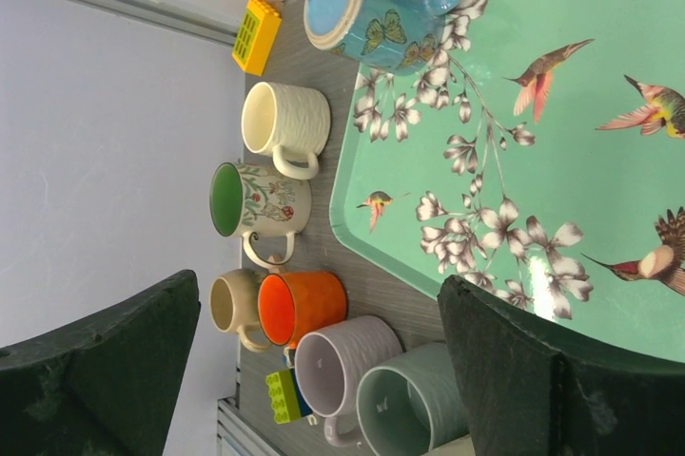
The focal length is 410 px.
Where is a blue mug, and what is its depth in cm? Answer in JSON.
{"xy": [382, 32], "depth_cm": 36.7}
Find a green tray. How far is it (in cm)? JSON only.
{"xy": [590, 185], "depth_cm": 30.6}
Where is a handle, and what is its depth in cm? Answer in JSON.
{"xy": [299, 173], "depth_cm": 52.7}
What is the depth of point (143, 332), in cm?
10.4
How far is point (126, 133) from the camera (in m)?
0.692
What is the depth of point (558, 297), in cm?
32.5
